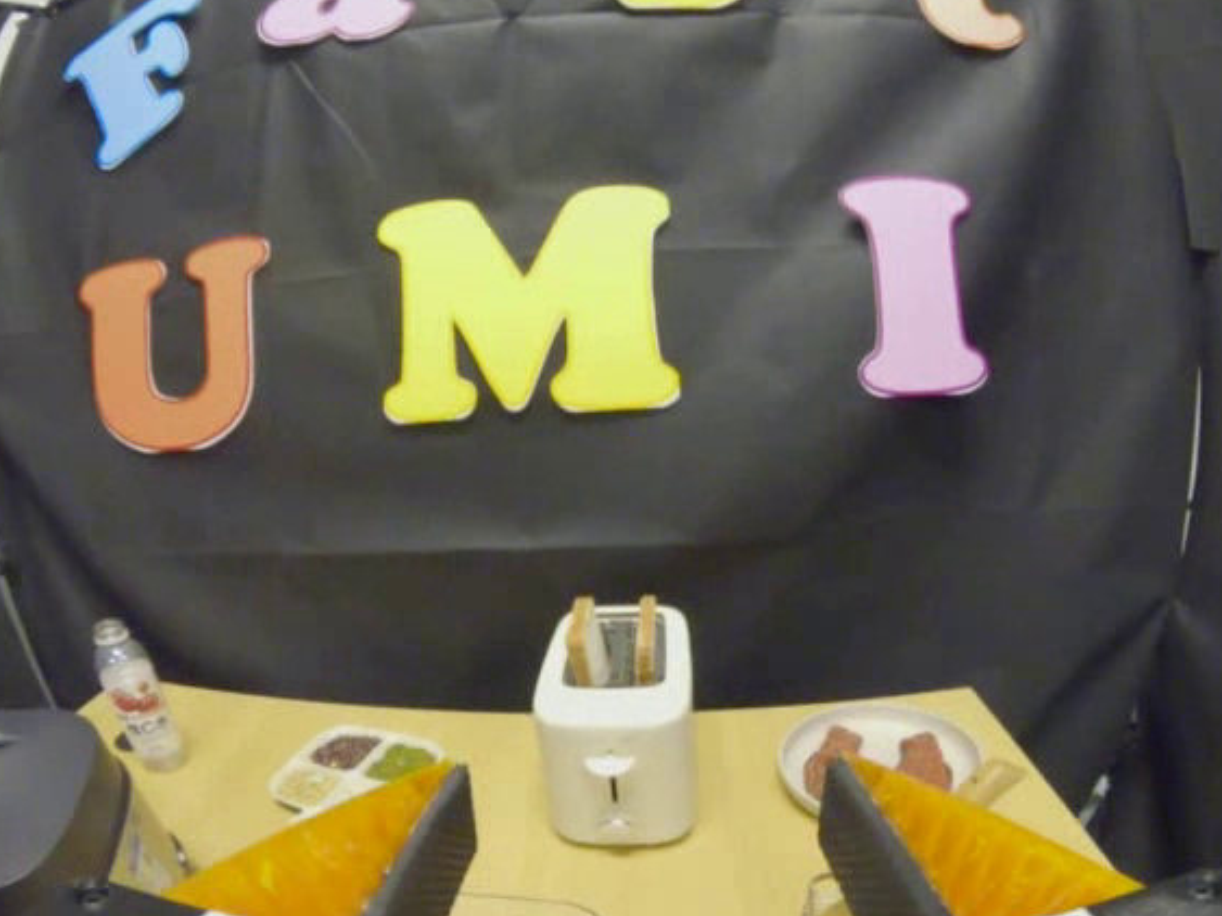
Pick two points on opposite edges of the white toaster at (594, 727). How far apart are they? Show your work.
Actual size ≈ 11.9 cm
Edge pixels: (537, 730), (691, 724)
Size in the image = √((691 - 537)² + (730 - 724)²) = 154 px
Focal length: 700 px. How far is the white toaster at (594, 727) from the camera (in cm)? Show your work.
Depth = focal length × actual size / size in the image = 700 × 11.9 / 154 = 54.1 cm
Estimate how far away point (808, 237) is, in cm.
79.3
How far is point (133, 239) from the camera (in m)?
0.733
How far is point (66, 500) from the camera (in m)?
0.788
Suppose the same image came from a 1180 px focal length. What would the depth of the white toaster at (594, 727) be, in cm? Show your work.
Depth = focal length × actual size / size in the image = 1180 × 11.9 / 154 = 91.2 cm
